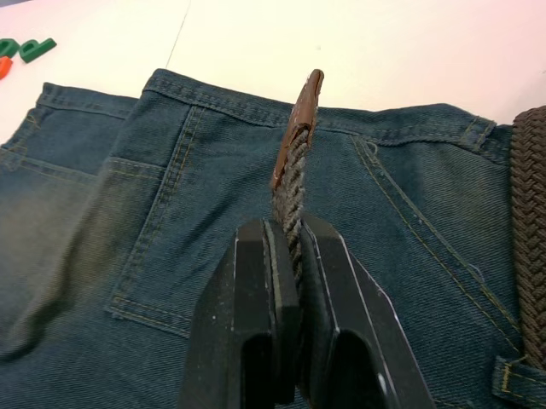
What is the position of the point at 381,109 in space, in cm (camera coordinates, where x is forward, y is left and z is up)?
(22.3, -7.3, 6.2)

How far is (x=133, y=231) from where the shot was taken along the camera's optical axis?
0.671ft

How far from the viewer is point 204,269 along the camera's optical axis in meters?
0.184

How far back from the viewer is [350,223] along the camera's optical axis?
0.180 m

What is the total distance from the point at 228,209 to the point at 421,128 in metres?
0.123

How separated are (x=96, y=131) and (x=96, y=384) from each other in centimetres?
19.2

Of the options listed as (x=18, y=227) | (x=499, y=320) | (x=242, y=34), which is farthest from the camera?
(x=242, y=34)

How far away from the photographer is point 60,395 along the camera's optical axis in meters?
0.167

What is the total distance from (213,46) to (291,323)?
300 millimetres

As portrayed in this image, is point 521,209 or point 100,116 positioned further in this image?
point 100,116

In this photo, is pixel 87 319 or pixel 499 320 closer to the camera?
pixel 499 320

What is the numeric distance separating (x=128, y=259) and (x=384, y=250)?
143 millimetres

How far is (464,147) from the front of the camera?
0.590 ft

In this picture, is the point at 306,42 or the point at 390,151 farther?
the point at 306,42

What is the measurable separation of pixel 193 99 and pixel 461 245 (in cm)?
19.3

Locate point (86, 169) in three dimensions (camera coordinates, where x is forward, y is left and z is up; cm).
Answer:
(25.3, 13.9, 2.5)

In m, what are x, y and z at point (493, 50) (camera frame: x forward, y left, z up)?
(0.225, -0.150, 0.103)

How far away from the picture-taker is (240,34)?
306 millimetres

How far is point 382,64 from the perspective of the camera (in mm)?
244

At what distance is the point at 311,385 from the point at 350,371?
0.011 meters

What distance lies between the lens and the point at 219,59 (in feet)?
0.966

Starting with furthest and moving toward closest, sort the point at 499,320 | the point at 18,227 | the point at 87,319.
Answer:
the point at 18,227, the point at 87,319, the point at 499,320

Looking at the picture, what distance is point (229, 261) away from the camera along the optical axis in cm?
7.1
